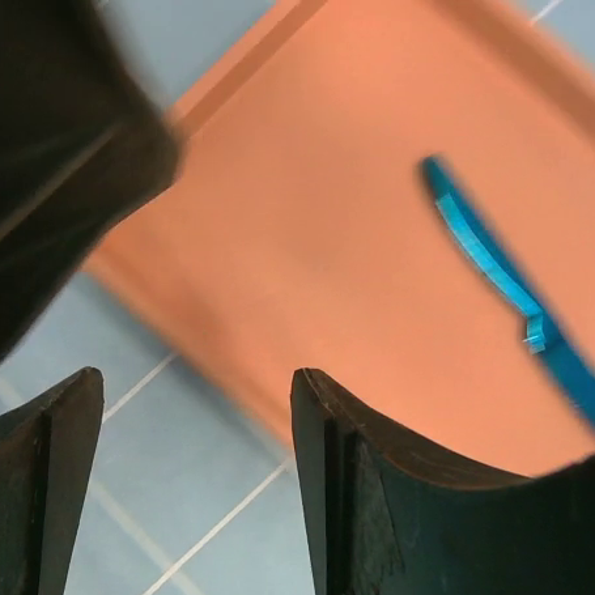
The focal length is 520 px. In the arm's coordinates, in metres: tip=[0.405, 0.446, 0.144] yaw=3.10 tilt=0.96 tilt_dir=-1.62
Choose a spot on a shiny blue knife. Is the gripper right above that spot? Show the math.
Shiny blue knife: at (547, 343)
Going straight down, the gripper lands at: (200, 370)
Gap right in the image ≈ 0.174 m
Gap up in the image ≈ 0.012 m
Image right, in the arm's axes = (cos(yaw), sin(yaw)) = (cos(3.10), sin(3.10)) = (-0.999, 0.042)
Image up, in the arm's axes = (-sin(yaw), cos(yaw)) = (-0.042, -0.999)
Move = gap right × image right + gap up × image up = 0.174 × (-0.999, 0.042) + 0.012 × (-0.042, -0.999) = (-0.174, -0.005) m
Goal = tip + move = (0.405, 0.446) + (-0.174, -0.005) = (0.231, 0.441) m
Distance to move = √((-0.174)² + (-0.005)²) = 0.174 m
Lined up (within 0.02 m)? 0.174 ≥ 0.02, so no
